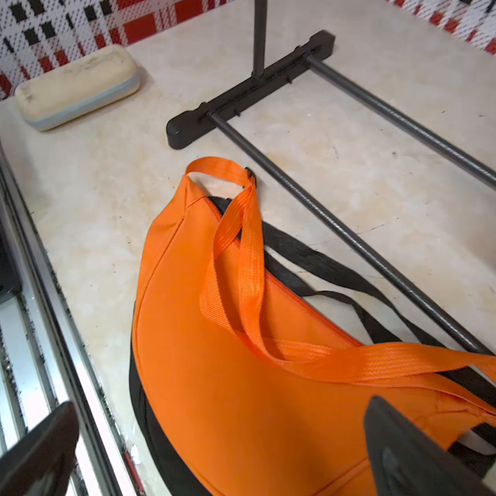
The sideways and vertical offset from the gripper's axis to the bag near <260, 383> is 3.5 cm right and 10.6 cm down.
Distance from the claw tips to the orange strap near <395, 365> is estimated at 19.5 cm.
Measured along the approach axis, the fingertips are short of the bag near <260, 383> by 10.7 cm.
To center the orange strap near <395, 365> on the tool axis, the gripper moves 13.9 cm right and 8.5 cm down.
